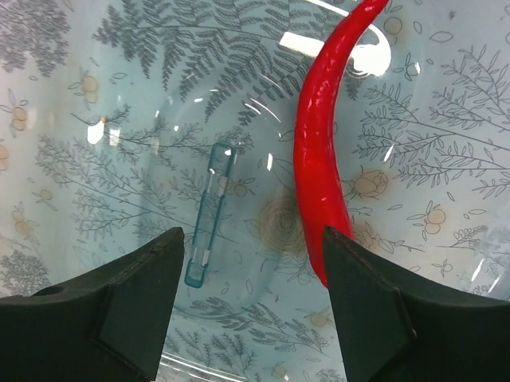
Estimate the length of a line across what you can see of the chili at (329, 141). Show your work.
Real span ≈ 13.1 cm
Endpoints: (312, 266), (348, 15)
Apparent span = √((348 - 312)² + (266 - 15)²) = 254 px
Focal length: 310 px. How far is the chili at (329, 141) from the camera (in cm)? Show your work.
Distance = focal length · real span / apparent span = 310 · 13.1 / 254 = 16.0 cm
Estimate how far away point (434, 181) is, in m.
0.18
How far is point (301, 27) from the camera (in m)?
0.16
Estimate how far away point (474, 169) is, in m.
0.17
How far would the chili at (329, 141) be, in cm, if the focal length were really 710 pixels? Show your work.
Distance = focal length · real span / apparent span = 710 · 13.1 / 254 = 36.6 cm
